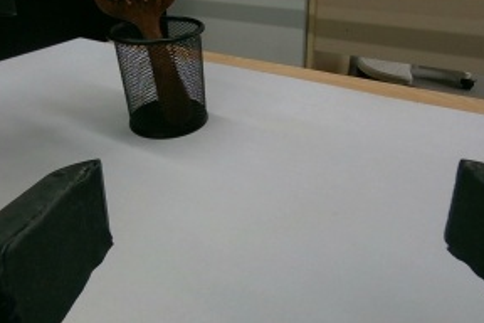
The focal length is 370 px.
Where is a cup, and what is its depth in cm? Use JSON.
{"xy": [160, 78], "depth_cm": 32.8}
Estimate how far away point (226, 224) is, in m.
0.25
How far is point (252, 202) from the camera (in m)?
0.27
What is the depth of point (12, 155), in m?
0.34
